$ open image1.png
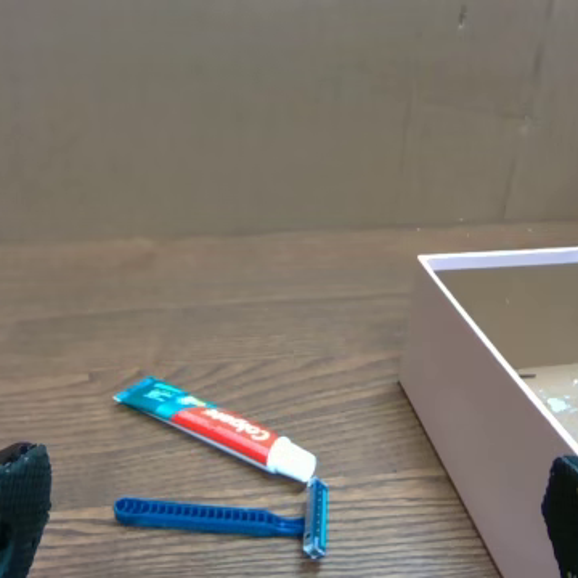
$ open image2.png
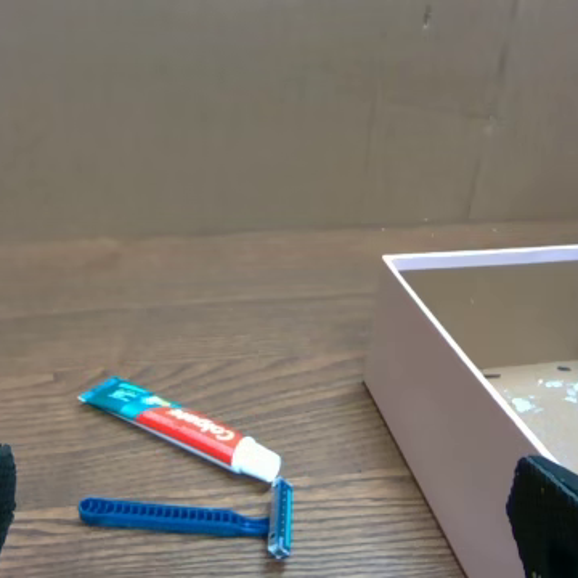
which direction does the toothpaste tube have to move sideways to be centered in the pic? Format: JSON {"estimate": "right"}
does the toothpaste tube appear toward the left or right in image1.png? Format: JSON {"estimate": "left"}
